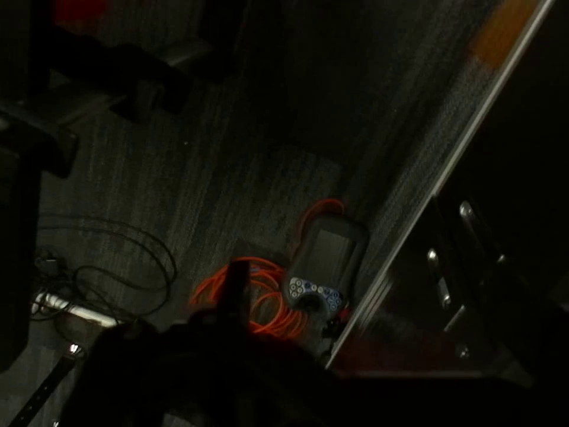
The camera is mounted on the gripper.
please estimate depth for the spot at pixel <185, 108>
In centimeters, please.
101.9 centimeters.
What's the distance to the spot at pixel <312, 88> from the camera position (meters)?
0.970 meters.
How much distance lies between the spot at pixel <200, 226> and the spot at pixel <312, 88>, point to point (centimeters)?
47.6 centimeters.
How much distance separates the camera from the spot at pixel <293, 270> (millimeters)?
1140 millimeters.
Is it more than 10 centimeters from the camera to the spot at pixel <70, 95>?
Yes.
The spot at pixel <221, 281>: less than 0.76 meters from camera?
No.
